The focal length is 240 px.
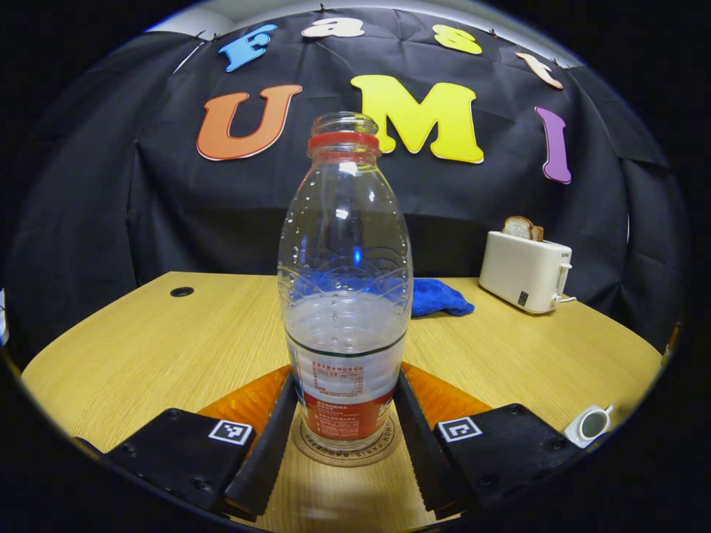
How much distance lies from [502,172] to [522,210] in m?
0.14

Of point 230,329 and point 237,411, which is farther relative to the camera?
point 230,329

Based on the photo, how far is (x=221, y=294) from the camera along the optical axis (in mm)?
400

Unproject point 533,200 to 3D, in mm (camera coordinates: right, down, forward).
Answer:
(556, -235, 558)

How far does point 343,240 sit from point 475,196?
23.88 inches

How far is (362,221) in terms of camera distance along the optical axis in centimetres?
8.5

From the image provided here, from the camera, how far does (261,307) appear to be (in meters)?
0.36

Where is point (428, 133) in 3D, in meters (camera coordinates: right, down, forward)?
(0.191, -0.389, 0.500)

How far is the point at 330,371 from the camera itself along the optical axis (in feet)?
0.30

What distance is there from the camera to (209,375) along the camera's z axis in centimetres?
18.4

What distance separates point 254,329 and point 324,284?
0.847 ft

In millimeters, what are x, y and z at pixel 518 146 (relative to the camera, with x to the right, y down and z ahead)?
(517, -433, 522)

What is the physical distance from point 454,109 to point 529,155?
295mm

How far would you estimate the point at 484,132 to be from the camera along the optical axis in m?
0.50

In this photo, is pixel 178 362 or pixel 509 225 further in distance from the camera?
pixel 509 225

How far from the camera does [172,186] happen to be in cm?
45.8

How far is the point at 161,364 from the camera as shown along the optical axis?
0.17 m

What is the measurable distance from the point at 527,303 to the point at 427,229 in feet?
1.01

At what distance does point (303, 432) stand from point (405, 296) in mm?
141

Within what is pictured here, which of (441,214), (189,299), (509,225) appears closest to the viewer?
(189,299)

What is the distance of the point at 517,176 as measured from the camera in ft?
1.79

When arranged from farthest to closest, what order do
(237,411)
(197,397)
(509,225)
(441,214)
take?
(441,214)
(509,225)
(197,397)
(237,411)

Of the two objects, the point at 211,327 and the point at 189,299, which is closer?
the point at 211,327
